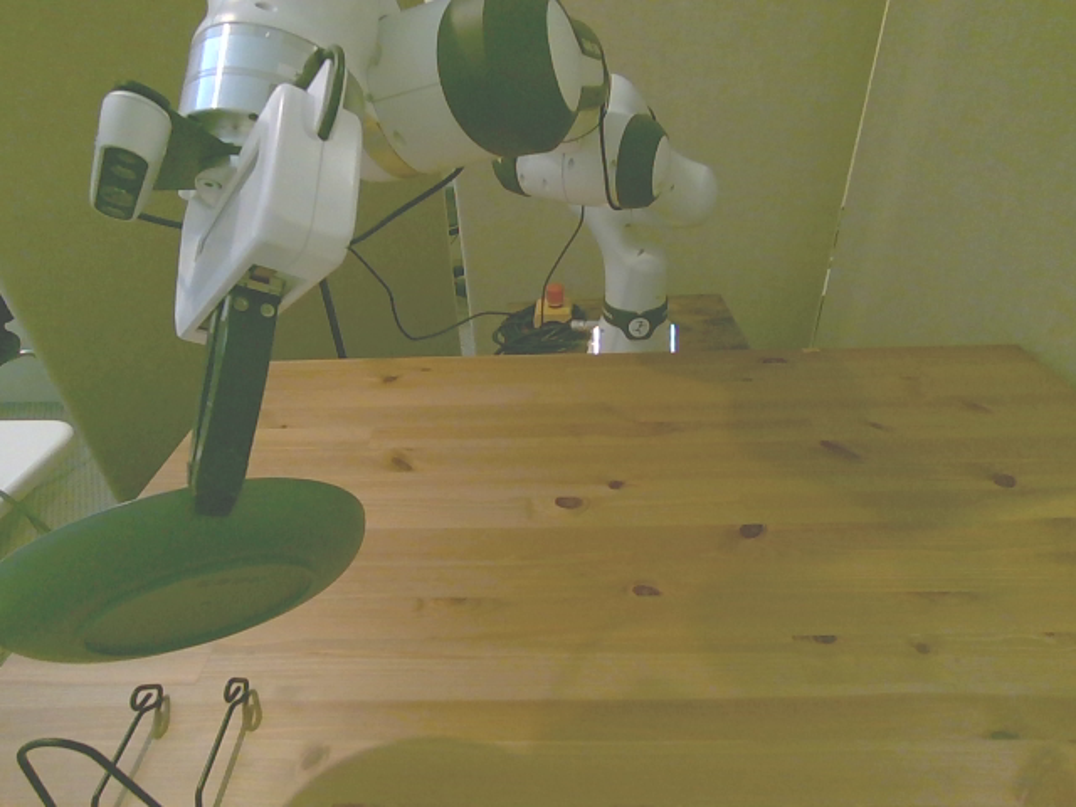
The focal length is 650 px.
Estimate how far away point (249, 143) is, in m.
0.284
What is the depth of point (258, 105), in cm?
29.4
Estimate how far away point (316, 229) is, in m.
0.243
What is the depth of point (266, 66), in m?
0.297
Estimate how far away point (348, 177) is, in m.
0.254
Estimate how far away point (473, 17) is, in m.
0.346
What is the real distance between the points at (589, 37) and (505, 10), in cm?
15.5
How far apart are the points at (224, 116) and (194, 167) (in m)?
0.062
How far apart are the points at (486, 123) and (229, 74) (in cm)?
13.3
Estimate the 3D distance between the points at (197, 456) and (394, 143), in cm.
22.2
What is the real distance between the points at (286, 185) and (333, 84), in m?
0.047
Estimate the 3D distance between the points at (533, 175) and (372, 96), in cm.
41.0
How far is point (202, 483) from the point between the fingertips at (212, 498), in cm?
1.3
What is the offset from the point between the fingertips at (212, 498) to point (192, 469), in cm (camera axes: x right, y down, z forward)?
-0.6, -1.4, -0.6
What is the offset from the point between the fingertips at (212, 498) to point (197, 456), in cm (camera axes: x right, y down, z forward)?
-0.2, -2.1, -1.0
